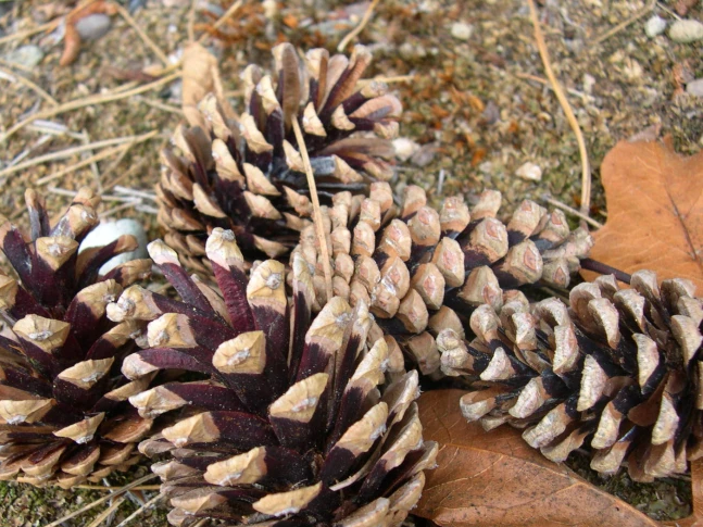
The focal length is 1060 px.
distance camera the dry brown leaf located at <197, 80>
Give it in centimetres. No need to be exact. Answer in JSON.
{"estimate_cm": 25}

What depth would a depth sensor at the camera report for the small stone located at <114, 235>? Give it in centimetres. No need to be exact. Answer in JSON.
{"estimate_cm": 24}

Can you tell if the pine needle located at <315, 206> is closer to the camera than the elongated pine cone located at <277, 421>? Answer in JSON.
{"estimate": false}

How far back from pixel <392, 454> is pixel <532, 149> along the optical axis? Give it in centimetres. No need to be exact. Answer in JSON.
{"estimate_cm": 6}

What's the distance to pixel <388, 452> from the camera position? Give it in centimetres. No need to be exact. Answer in JSON.
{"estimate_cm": 18}

Pixel <41, 290>: more than 11 cm from the lens or not? Answer in JSON.
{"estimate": true}

